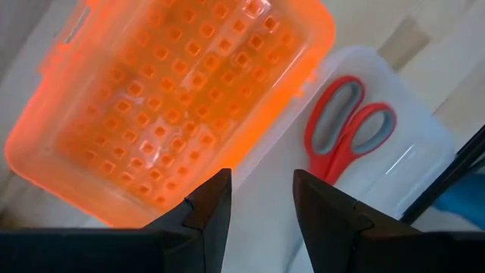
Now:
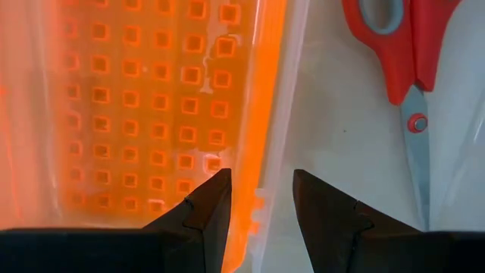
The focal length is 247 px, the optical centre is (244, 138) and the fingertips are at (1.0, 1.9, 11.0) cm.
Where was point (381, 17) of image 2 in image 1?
[322, 142]
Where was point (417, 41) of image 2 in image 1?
[332, 164]
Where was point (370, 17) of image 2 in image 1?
[316, 139]
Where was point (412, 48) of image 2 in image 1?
[328, 167]
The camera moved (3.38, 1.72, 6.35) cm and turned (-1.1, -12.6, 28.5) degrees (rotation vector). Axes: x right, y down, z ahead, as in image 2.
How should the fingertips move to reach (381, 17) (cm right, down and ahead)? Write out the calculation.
Same point in image 1: (322, 142)
Lens distortion: small
With the camera's turn undone = (322, 142) rotated by (1.1, 12.6, -28.5) degrees = (375, 82)
Shift in y = 82 - 17 = 65 px
Pixels from centre = 82 - 138 = -56 px
Depth = (focal length * move down - pixels from centre * move ahead) / shift = (247 * 1.72 - (-56) * 6.35) / 65 = (424.84 - (-355.6)) / 65 = 780.44 / 65 = 12.0 cm
Right of the camera ~ 6.8 cm
Down from the camera ~ -6.0 cm
Offset = (right, down, depth) - fingertips = (6.8, -6.0, 12.0) - (1.0, 1.9, 11.0) = (5.8, -7.9, 1.0) cm
Would closing now pinch that exact spot? no
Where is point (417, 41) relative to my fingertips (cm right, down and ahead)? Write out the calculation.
Same point in image 1: (332, 164)
Lens distortion: small
With the camera's turn undone = (332, 164) rotated by (1.1, 12.6, -28.5) degrees = (398, 98)
Shift in y = 98 - 41 = 57 px
Pixels from centre = 98 - 138 = -40 px
Depth = (focal length * move down - pixels from centre * move ahead) / shift = (247 * 1.72 - (-40) * 6.35) / 57 = (424.84 - (-254)) / 57 = 678.84 / 57 = 11.9 cm
Right of the camera ~ 8.5 cm
Down from the camera ~ -4.8 cm
Offset = (right, down, depth) - fingertips = (8.5, -4.8, 11.9) - (1.0, 1.9, 11.0) = (7.5, -6.7, 0.9) cm
Would closing now pinch that exact spot? no
